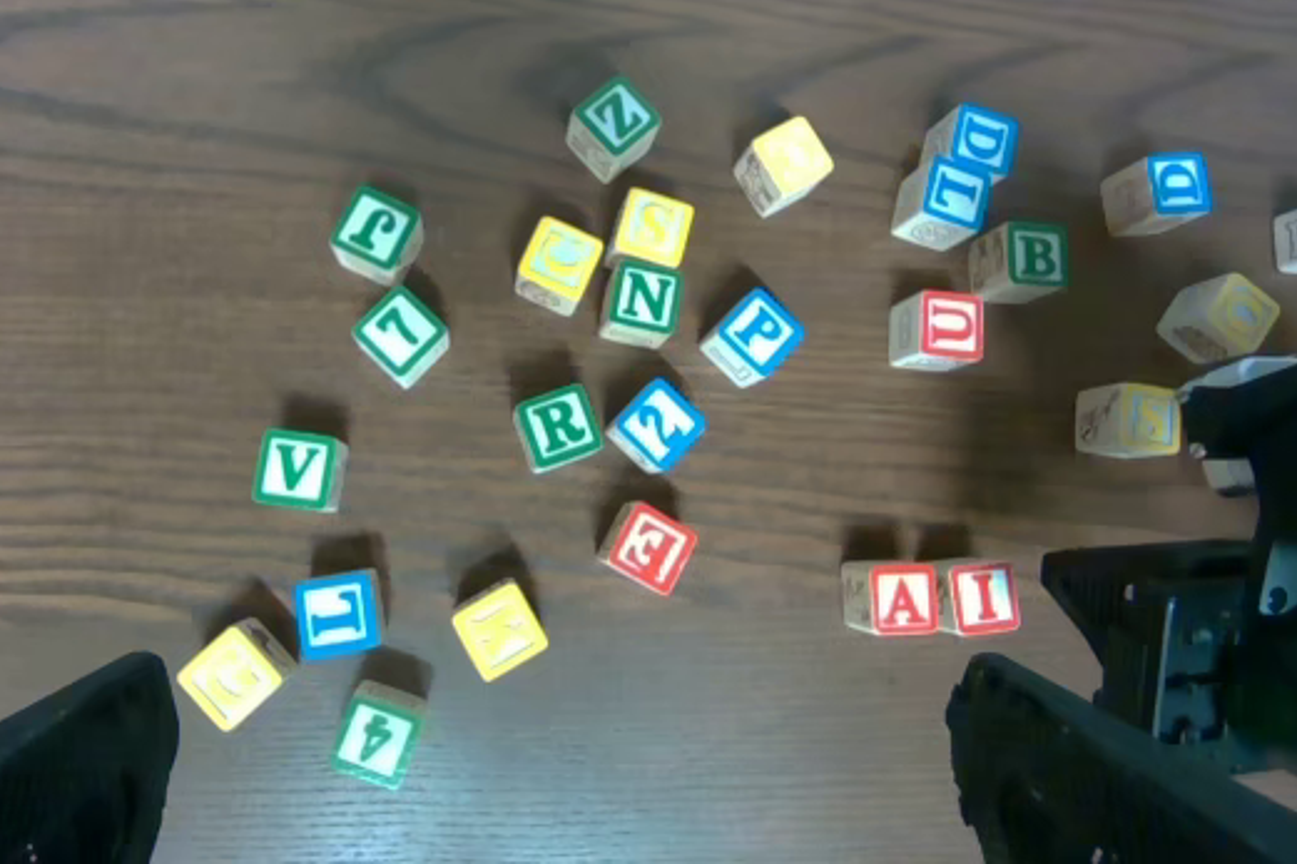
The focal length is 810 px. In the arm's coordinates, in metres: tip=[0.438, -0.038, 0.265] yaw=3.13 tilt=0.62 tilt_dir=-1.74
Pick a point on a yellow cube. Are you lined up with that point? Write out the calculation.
Yellow cube: pixel (496, 626)
Going straight down, the gripper lands at: (483, 590)
Gap right in the image ≈ 0.005 m
Gap up in the image ≈ -0.014 m
Image right, in the arm's axes = (cos(yaw), sin(yaw)) = (cos(3.13), sin(3.13)) = (-1.000, 0.012)
Image up, in the arm's axes = (-sin(yaw), cos(yaw)) = (-0.012, -1.000)
Move = gap right * image right + gap up * image up = 0.005 * (-1.000, 0.012) + (-0.014) * (-0.012, -1.000) = (-0.005, 0.014) m
Goal = tip + move = (0.438, -0.038) + (-0.005, 0.014) = (0.433, -0.024) m
Length of the move = sqrt((-0.005)^2 + 0.014^2) = 0.015 m
Lined up (within 0.02 m)? 0.015 < 0.02, so yes
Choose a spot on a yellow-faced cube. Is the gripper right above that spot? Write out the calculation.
Yellow-faced cube: pixel (558, 265)
Going straight down, the gripper lands at: (483, 590)
Gap right in the image ≈ 0.028 m
Gap up in the image ≈ 0.139 m
Image right, in the arm's axes = (cos(yaw), sin(yaw)) = (cos(3.13), sin(3.13)) = (-1.000, 0.012)
Image up, in the arm's axes = (-sin(yaw), cos(yaw)) = (-0.012, -1.000)
Move = gap right * image right + gap up * image up = 0.028 * (-1.000, 0.012) + 0.139 * (-0.012, -1.000) = (-0.030, -0.139) m
Goal = tip + move = (0.438, -0.038) + (-0.030, -0.139) = (0.408, -0.177) m
Length of the move = sqrt((-0.030)^2 + (-0.139)^2) = 0.142 m
Lined up (within 0.02 m)? 0.142 >= 0.02, so no
